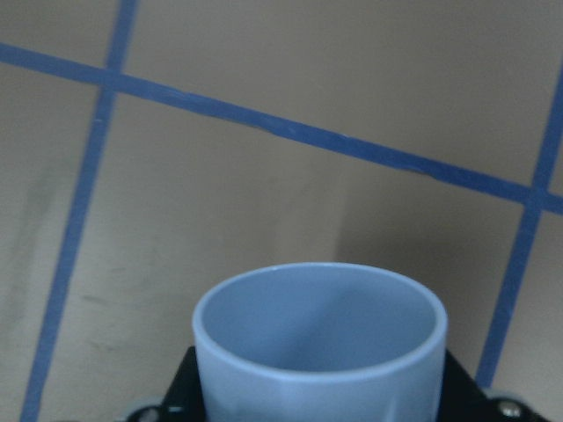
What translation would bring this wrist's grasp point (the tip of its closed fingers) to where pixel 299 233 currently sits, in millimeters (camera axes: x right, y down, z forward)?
(-3, -46, 63)

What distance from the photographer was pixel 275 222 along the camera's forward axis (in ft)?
0.733

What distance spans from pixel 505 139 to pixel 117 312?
0.762 feet

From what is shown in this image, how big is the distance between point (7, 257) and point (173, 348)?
0.106 meters

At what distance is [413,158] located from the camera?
8.70 inches

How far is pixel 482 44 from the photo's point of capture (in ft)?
0.715

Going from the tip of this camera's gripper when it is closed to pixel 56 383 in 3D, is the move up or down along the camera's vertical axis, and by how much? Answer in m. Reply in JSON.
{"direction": "down", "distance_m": 0.039}

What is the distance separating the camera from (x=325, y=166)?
0.222m

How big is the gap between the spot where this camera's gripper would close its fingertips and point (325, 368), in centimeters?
0.9

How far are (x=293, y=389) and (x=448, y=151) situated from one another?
0.542ft

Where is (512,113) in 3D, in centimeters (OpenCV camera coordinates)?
(12.4, -5.3, 21.9)

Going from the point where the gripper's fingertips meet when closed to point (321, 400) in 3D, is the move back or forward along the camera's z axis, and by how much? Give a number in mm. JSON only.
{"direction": "back", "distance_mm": 58}

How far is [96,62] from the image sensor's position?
0.728 feet

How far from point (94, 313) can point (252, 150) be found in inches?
4.96

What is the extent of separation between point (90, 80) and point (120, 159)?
0.151 feet

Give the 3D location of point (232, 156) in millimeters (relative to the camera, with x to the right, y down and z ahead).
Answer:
(-27, -30, 222)

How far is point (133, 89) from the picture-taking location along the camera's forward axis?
22.2cm

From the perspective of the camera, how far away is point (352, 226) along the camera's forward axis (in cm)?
22.3

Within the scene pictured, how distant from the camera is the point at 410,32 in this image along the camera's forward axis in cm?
21.8

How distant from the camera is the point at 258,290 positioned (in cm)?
16.2

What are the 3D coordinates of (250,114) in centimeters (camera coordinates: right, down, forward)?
(-1.8, -5.3, 22.1)
